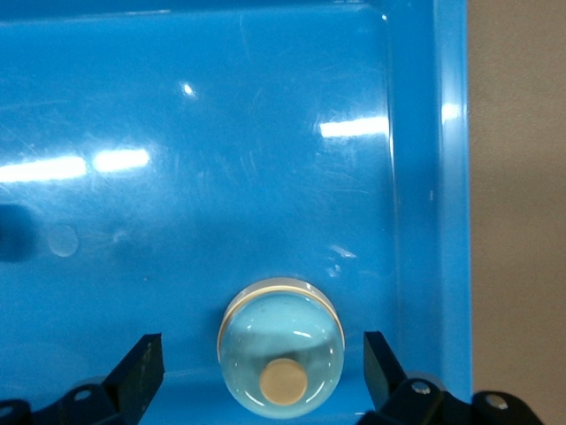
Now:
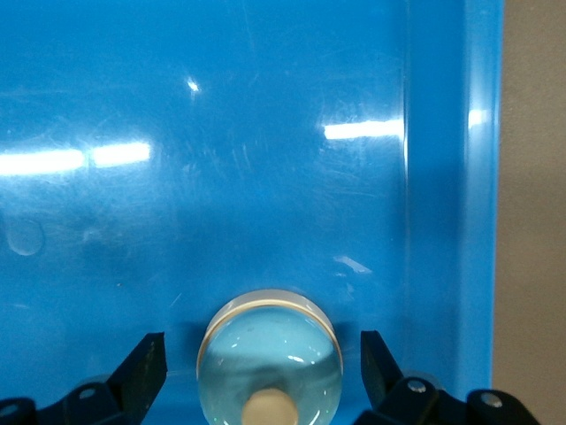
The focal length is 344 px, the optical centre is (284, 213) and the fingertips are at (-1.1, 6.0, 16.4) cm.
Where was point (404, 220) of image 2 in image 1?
[393, 212]
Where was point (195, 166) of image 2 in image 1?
[209, 172]
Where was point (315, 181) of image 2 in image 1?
[313, 182]
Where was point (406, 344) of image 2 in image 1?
[399, 323]
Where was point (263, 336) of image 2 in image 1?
[274, 316]
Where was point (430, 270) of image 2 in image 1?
[416, 256]
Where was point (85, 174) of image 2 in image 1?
[113, 184]
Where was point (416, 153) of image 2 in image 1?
[400, 153]
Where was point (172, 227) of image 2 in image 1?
[191, 226]
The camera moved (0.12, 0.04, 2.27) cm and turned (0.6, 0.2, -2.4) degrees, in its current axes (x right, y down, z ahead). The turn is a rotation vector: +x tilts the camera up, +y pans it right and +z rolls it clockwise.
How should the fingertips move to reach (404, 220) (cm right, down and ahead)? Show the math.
Same point in image 1: (393, 212)
Lens distortion: small, but the point shifts too little to triangulate reliably
Estimated depth ≈ 15.6 cm
Right of the camera = (x - centre x) × depth / focal length = (404 - 284) × 15.6 / 344 = 5.4 cm
Down from the camera = (y - centre y) × depth / focal length = (220 - 213) × 15.6 / 344 = 0.3 cm
Offset = (right, down, depth) - fingertips = (5.4, 0.3, 15.6) - (-1.1, 6.0, 16.4) = (6.5, -5.7, -0.8) cm
Is that point where the fingertips would close? no
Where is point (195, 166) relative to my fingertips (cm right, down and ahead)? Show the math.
Same point in image 1: (209, 172)
Lens distortion: small, but the point shifts too little to triangulate reliably
Estimated depth ≈ 15.3 cm
Right of the camera = (x - centre x) × depth / focal length = (195 - 284) × 15.3 / 344 = -4.0 cm
Down from the camera = (y - centre y) × depth / focal length = (166 - 213) × 15.3 / 344 = -2.1 cm
Offset = (right, down, depth) - fingertips = (-4.0, -2.1, 15.3) - (-1.1, 6.0, 16.4) = (-2.9, -8.1, -1.1) cm
Is that point where the fingertips would close? no
